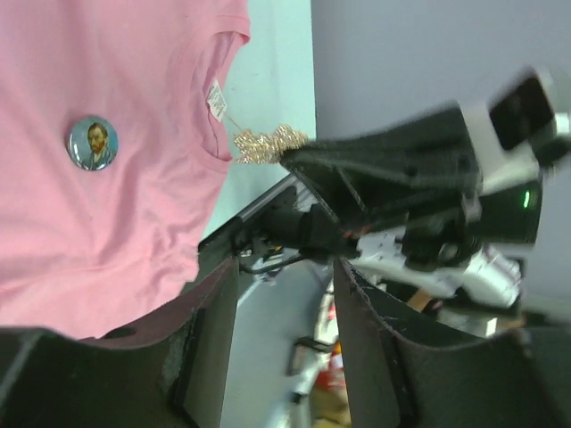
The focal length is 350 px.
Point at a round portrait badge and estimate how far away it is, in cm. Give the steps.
Location: (92, 143)
Endpoints: (88, 169), (98, 117)
Span in pixels = √((98 - 88)² + (169 - 117)²) = 53 px
Actual span ≈ 4.3 cm
Distance from the camera = focal length × actual span / span in pixels = 350 × 4.3 / 53 = 28.4 cm
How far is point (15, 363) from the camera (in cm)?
3.2
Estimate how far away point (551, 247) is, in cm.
67.8
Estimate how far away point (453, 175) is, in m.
0.21
